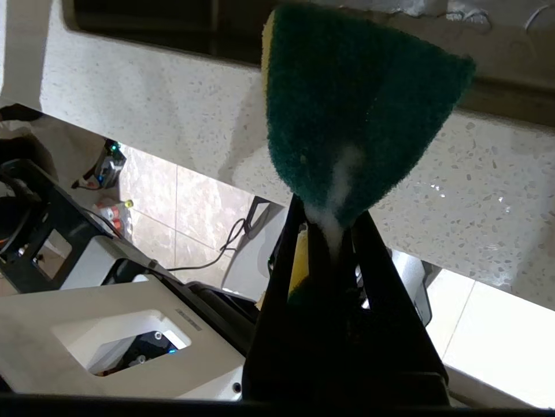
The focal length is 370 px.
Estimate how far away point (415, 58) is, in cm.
8.9
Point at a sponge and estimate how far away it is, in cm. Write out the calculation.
Position in the image: (365, 86)
Edges: (306, 211), (379, 25)
Size in the image = sqrt((379 - 306)^2 + (211 - 25)^2) = 200 px
Physical size: about 4.9 cm
Distance = focal length * physical size / size in the image = 370 * 4.9 / 200 = 9.1 cm
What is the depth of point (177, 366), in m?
0.352
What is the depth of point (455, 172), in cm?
23.2
